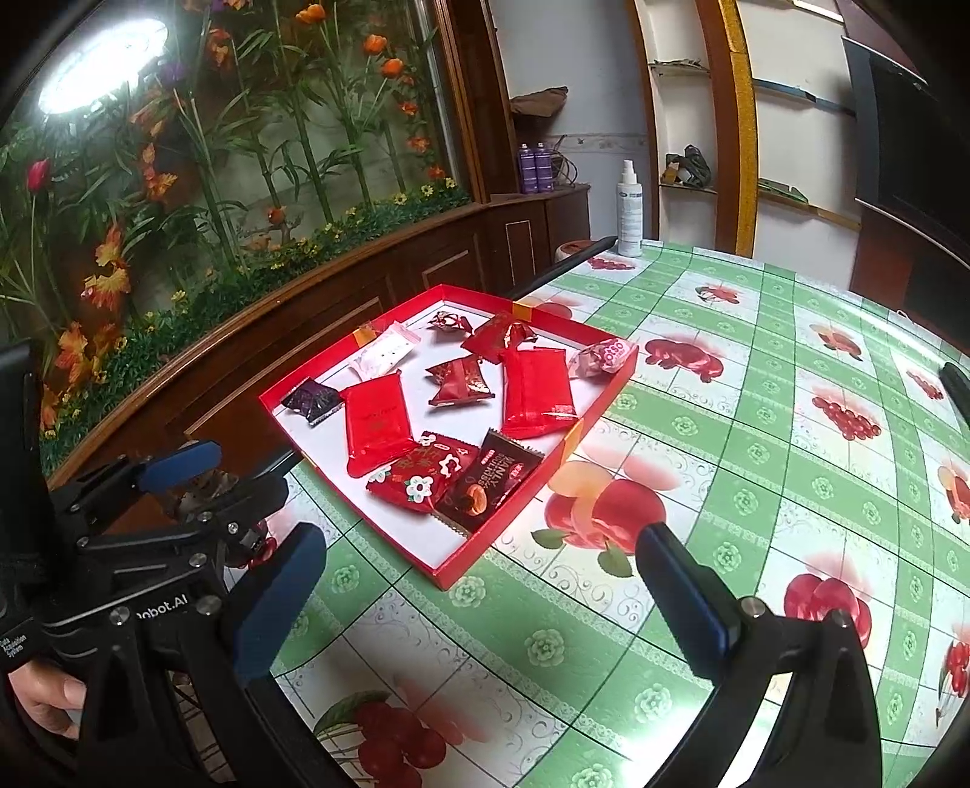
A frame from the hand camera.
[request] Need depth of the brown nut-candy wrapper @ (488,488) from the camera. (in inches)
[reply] The brown nut-candy wrapper @ (488,488) sits about 9.5 in away.
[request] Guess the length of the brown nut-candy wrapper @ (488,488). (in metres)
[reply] It measures roughly 0.070 m.
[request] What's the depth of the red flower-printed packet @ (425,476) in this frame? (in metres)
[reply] Roughly 0.243 m from the viewpoint.
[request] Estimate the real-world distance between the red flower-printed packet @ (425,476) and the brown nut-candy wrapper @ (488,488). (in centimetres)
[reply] About 4.3 cm, straight-line.
